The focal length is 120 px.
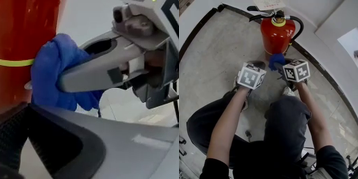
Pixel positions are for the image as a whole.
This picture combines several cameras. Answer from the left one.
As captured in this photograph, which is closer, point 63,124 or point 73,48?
point 63,124

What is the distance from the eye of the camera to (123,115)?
47.7 centimetres

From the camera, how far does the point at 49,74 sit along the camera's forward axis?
0.412 feet

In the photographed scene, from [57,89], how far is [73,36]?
292 millimetres

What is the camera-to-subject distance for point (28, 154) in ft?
0.827

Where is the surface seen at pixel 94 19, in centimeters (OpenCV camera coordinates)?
(3.2, -21.3, 35.8)

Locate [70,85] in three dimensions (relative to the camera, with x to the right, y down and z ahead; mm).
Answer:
(-21, -4, 141)

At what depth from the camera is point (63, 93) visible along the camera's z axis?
150 millimetres

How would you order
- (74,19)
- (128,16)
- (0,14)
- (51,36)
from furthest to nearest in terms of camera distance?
(74,19) > (128,16) > (51,36) > (0,14)

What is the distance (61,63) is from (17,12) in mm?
71

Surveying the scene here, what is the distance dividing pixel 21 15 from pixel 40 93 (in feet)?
0.298

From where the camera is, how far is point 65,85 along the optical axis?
0.463 ft

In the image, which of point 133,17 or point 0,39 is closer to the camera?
point 0,39

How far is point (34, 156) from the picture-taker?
0.261 m

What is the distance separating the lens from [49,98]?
142 mm

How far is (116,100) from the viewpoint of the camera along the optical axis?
50.5cm

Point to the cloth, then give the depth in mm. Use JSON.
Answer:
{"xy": [57, 74], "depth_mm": 132}

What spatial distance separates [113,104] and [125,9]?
374 mm
